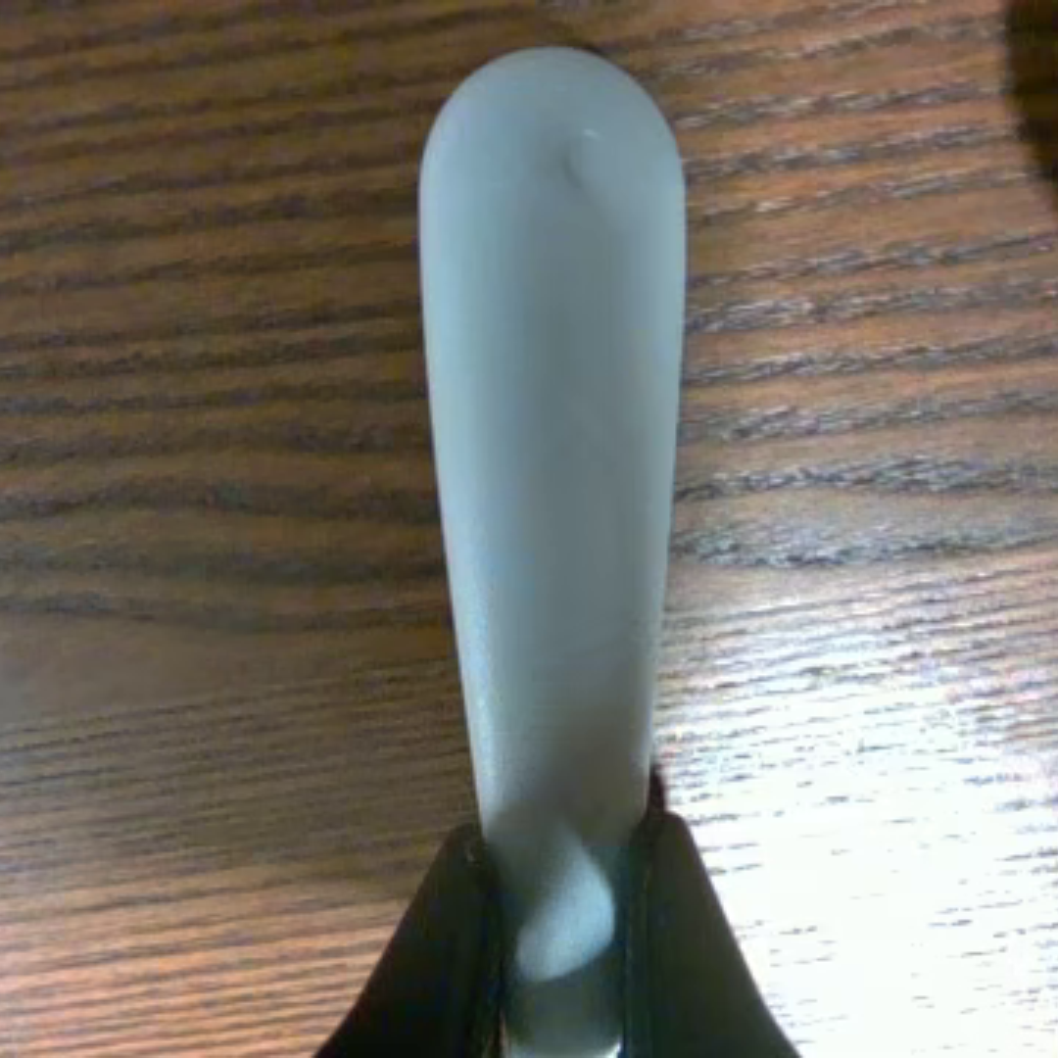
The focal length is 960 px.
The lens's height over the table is 9 centimetres.
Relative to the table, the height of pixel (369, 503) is 0 centimetres.
